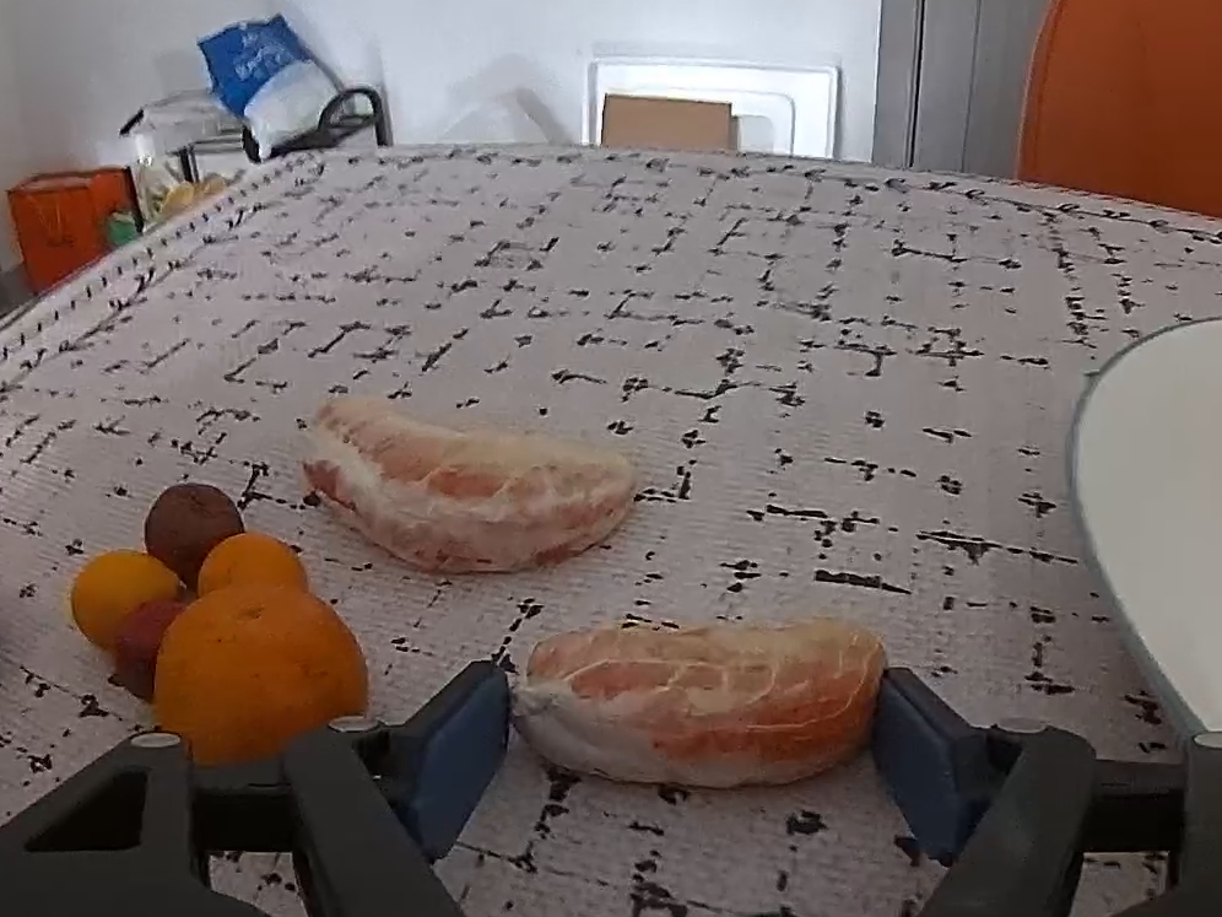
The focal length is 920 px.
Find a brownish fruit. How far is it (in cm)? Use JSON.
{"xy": [139, 641], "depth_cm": 15.4}
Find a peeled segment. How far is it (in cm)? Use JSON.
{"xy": [725, 702], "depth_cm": 12.8}
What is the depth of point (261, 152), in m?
1.577
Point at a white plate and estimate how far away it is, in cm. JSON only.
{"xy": [1209, 436], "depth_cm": 20.1}
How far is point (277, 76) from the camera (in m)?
1.571
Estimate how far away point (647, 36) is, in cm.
153.8
